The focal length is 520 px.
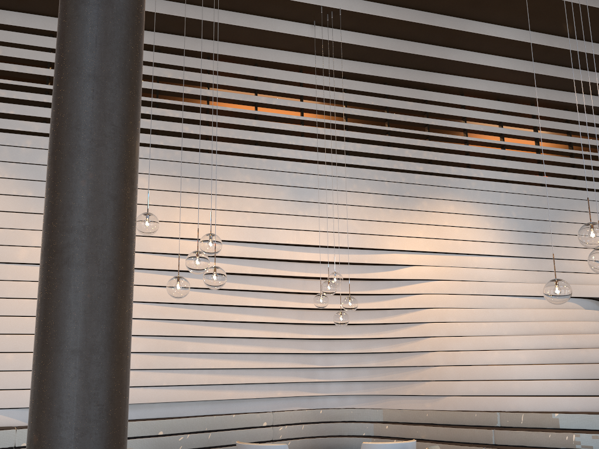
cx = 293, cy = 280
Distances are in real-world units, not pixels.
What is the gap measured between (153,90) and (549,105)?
223 inches

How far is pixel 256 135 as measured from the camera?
622 cm

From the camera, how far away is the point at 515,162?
721cm

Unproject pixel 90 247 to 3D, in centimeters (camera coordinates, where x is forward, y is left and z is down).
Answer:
(205, 81, -13)

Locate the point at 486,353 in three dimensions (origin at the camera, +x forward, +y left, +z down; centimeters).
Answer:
(629, -236, 89)

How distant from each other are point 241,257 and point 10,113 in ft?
9.50

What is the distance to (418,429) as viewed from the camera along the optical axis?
630 centimetres

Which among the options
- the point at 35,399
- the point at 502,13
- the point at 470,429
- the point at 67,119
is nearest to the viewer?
the point at 35,399

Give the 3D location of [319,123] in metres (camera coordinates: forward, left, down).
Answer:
(6.58, -0.33, -2.00)

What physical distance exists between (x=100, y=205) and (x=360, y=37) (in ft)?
17.8

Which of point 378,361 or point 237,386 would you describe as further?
point 378,361

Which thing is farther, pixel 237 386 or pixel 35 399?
pixel 237 386

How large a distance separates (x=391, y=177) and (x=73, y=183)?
511cm

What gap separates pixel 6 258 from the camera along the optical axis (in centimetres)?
522

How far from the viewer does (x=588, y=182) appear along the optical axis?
7515mm

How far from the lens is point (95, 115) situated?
2148 millimetres

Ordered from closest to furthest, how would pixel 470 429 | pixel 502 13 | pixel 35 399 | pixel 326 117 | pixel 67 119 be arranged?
pixel 35 399 → pixel 67 119 → pixel 470 429 → pixel 502 13 → pixel 326 117

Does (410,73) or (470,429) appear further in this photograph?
(410,73)

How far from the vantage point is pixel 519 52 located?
6.95 meters

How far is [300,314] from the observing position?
6.38m

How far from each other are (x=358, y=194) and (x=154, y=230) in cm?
337

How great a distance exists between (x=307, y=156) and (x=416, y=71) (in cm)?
207

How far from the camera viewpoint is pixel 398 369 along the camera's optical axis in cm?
659
